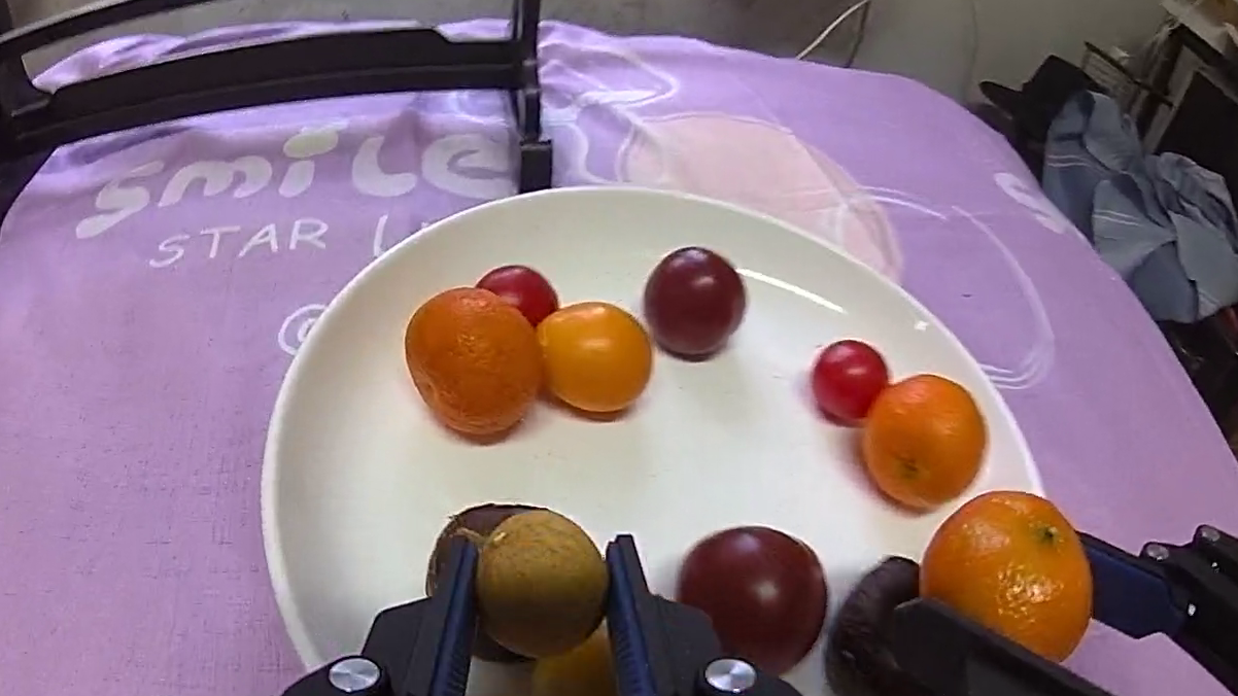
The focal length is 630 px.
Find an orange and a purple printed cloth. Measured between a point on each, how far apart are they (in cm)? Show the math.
Orange: pixel (471, 348), depth ≈ 17.7 cm
Purple printed cloth: pixel (1, 533), depth ≈ 16.1 cm
Difference across the image ≈ 18.2 cm
Depth difference = 17.7 - 16.1 = 1.6 cm
Total distance = √(difference across the image² + depth difference²) = √(18.2² + 1.6²) = 18.3 cm
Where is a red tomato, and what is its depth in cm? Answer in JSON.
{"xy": [848, 376], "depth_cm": 20.5}
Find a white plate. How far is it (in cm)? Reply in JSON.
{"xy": [722, 441], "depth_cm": 21.1}
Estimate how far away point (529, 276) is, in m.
0.21
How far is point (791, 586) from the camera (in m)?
0.14
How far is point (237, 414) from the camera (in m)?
0.20
